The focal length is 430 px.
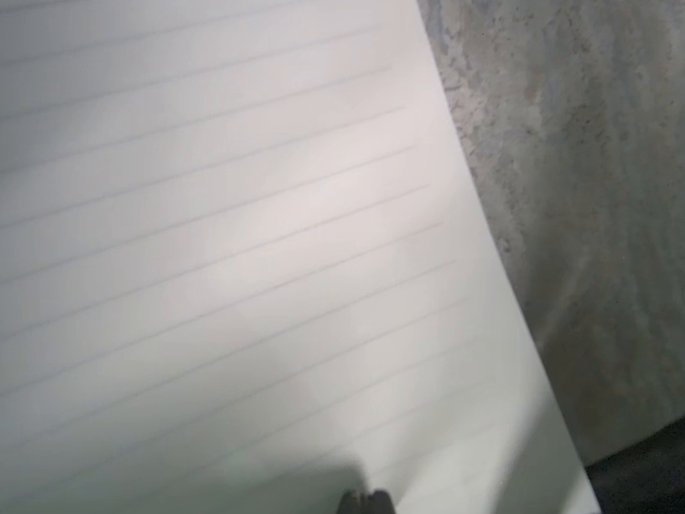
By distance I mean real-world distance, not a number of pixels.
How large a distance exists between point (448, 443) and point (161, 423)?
0.063 meters

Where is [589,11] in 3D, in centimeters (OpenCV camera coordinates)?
(7.2, -6.7, 12.3)

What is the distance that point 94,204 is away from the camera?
8.7 cm

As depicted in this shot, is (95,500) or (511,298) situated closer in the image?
(95,500)

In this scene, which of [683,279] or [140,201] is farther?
[683,279]

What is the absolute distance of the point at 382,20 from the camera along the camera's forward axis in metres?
0.103

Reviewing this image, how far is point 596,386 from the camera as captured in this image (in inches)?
4.59

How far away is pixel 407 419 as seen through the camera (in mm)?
99

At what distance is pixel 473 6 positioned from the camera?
0.111 m

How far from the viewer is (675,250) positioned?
0.419 feet

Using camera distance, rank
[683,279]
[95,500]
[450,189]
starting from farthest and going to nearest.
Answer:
[683,279] → [450,189] → [95,500]

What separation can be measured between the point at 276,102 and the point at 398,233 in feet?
0.126

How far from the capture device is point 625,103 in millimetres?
125

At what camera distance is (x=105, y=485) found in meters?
0.085

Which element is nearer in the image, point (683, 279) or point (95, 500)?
point (95, 500)

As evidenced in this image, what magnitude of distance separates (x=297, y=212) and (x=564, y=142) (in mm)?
78

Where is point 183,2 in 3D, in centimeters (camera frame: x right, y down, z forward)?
(-3.3, -5.0, 9.3)

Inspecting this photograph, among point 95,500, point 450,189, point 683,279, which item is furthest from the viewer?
point 683,279

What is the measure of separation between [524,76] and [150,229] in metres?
0.100

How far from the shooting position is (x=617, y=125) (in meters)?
0.124

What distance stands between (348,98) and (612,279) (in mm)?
88

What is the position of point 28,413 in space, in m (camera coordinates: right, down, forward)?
(-0.057, 0.027, 0.082)
